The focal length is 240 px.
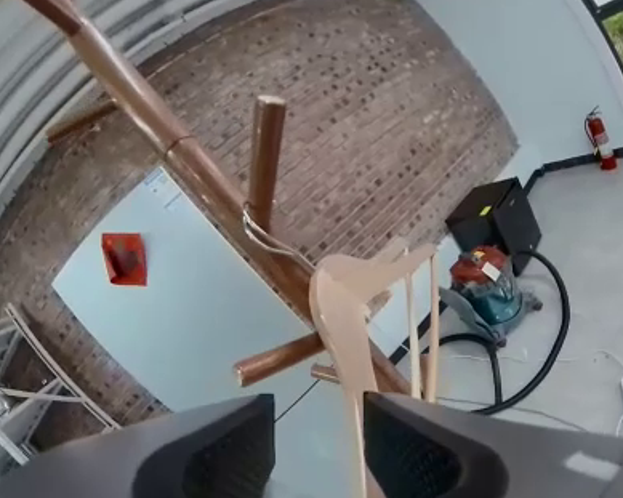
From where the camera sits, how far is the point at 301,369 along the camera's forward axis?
73.9cm

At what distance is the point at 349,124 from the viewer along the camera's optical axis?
144.8cm

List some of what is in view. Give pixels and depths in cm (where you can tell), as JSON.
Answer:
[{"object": "wooden hanger", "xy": [357, 349]}, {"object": "coat stand", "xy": [173, 140], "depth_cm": 17.0}, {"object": "upright peg", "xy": [268, 146], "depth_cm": 14.0}]

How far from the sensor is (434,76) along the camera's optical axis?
1631 mm

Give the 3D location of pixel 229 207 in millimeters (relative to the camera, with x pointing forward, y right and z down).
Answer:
(178, -61, -32)

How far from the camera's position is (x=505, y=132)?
182.6cm

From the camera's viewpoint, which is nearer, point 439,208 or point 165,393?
point 165,393

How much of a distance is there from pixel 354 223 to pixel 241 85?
1076 mm

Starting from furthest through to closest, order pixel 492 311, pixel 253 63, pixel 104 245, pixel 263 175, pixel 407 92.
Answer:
1. pixel 407 92
2. pixel 253 63
3. pixel 492 311
4. pixel 104 245
5. pixel 263 175

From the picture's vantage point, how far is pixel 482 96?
1767mm

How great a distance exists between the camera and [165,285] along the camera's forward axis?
2.119ft

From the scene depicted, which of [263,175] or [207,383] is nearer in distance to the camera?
[263,175]

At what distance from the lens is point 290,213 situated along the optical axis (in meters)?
1.356

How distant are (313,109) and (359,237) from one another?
83.5 cm

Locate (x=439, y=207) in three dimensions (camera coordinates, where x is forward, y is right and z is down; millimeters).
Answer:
(1600, 904, -309)

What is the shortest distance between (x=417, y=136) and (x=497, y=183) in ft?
2.067

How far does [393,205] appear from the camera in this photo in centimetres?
151.0

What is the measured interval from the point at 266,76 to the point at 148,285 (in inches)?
54.10
